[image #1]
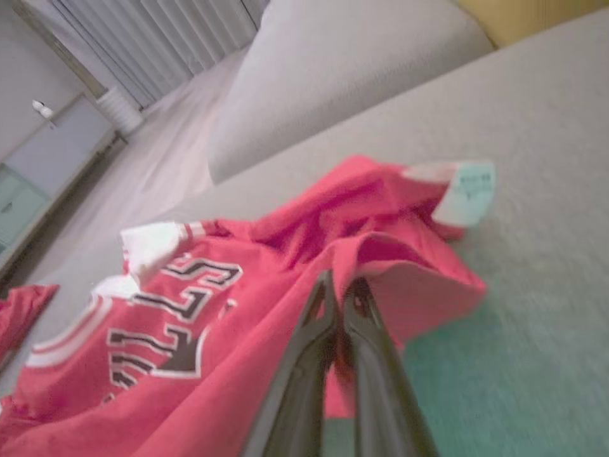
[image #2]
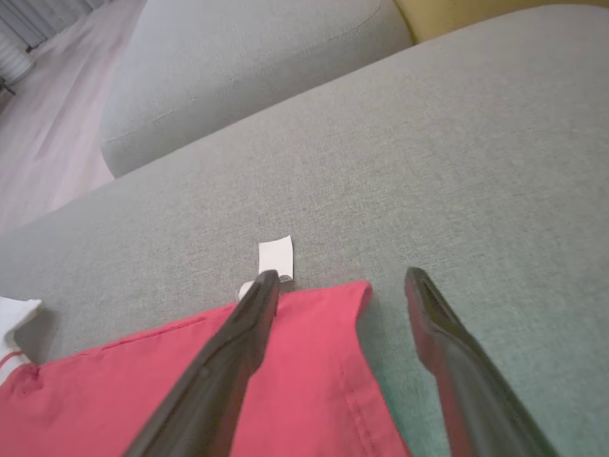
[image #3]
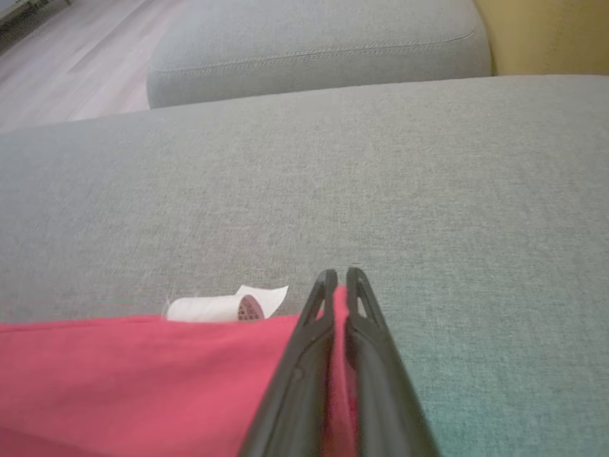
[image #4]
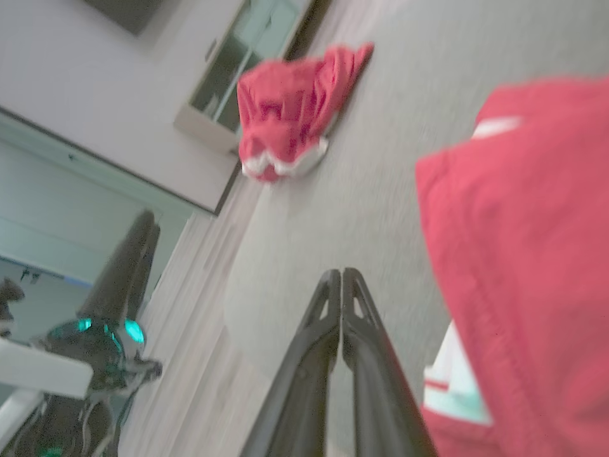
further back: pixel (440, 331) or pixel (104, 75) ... pixel (104, 75)
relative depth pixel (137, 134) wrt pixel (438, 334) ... 1.9 m
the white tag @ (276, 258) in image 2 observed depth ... 0.2 m
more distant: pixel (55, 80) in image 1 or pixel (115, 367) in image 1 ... pixel (55, 80) in image 1
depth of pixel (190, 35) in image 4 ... 2.2 m
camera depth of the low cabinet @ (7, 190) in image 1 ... 2.0 m
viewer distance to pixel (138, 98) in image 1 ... 3.9 m
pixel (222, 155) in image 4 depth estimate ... 2.3 m
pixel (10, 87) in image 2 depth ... 2.7 m
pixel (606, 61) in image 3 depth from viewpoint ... 0.3 m
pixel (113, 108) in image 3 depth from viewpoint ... 1.2 m
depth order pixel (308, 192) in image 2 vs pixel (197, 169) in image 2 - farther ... pixel (197, 169) in image 2
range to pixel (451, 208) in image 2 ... 0.2 m
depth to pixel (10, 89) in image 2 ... 2.6 m
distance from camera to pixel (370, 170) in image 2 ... 0.2 m
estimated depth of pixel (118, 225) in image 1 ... 1.7 m
